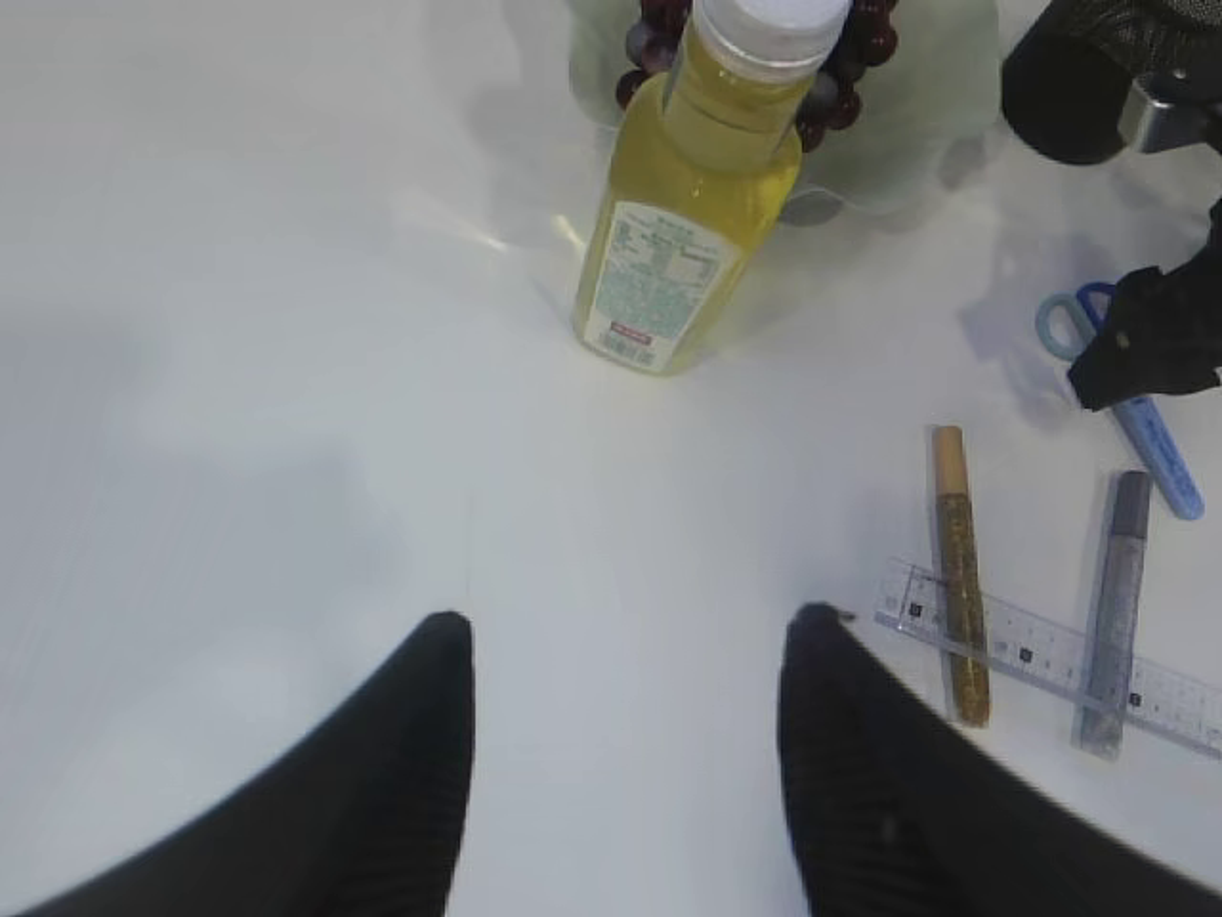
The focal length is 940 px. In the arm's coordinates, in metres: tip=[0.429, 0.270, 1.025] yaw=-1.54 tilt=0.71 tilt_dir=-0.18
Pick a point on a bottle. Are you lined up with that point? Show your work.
Bottle: pixel (707, 161)
Where the gripper would land if it went straight down: (500, 716)
Gap right in the image ≈ 0.047 m
Gap up in the image ≈ 0.164 m
Image right, in the arm's axes = (cos(yaw), sin(yaw)) = (cos(-1.54), sin(-1.54)) = (0.031, -1.000)
Image up, in the arm's axes = (-sin(yaw), cos(yaw)) = (1.000, 0.031)
Move = gap right × image right + gap up × image up = 0.047 × (0.031, -1.000) + 0.164 × (1.000, 0.031) = (0.165, -0.042) m
New position = tip + move = (0.429, 0.270) + (0.165, -0.042) = (0.594, 0.228) m
Length of the move = √(0.165² + (-0.042)²) = 0.170 m
Lined up (within 0.02 m)? 0.170 ≥ 0.02, so no
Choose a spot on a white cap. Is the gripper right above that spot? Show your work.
White cap: pixel (766, 39)
Where the gripper would land if it went straight down: (500, 716)
Gap right in the image ≈ 0.049 m
Gap up in the image ≈ 0.168 m
Image right, in the arm's axes = (cos(yaw), sin(yaw)) = (cos(-1.54), sin(-1.54)) = (0.031, -1.000)
Image up, in the arm's axes = (-sin(yaw), cos(yaw)) = (1.000, 0.031)
Move = gap right × image right + gap up × image up = 0.049 × (0.031, -1.000) + 0.168 × (1.000, 0.031) = (0.170, -0.044) m
New position = tip + move = (0.429, 0.270) + (0.170, -0.044) = (0.599, 0.226) m
Length of the move = √(0.170² + (-0.044)²) = 0.176 m
Lined up (within 0.02 m)? 0.176 ≥ 0.02, so no
